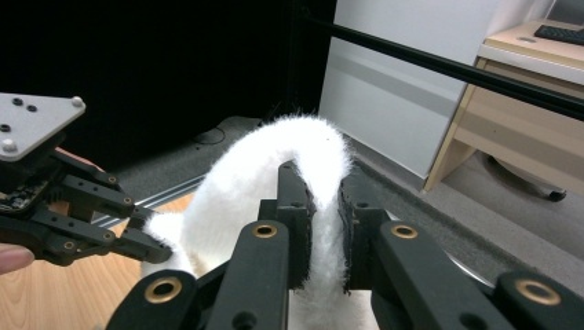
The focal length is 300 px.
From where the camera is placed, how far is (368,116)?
5.102 ft

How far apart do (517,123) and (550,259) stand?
576mm

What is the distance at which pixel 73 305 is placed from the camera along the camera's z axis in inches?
15.03

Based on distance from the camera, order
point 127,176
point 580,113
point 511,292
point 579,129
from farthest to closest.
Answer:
point 127,176, point 579,129, point 580,113, point 511,292

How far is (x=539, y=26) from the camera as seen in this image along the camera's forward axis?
1.18m

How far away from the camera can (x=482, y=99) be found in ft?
3.77

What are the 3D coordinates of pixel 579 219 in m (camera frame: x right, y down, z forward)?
(1.321, 0.251, 1.368)

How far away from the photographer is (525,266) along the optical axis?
3.799ft

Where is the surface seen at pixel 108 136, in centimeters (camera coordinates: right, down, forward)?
(-82.4, -12.6, 133.7)

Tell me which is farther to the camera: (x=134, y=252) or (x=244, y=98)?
(x=244, y=98)

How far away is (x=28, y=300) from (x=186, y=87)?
1.20 m

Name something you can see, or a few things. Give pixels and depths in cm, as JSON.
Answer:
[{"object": "desk", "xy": [519, 124], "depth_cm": 108.8}]

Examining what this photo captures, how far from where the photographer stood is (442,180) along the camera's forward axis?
60.71 inches

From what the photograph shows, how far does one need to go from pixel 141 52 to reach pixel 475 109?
1.37m

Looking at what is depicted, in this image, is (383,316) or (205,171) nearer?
(383,316)

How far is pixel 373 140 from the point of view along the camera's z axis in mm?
1593

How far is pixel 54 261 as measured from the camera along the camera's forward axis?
7.61 inches

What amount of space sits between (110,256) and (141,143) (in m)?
1.15
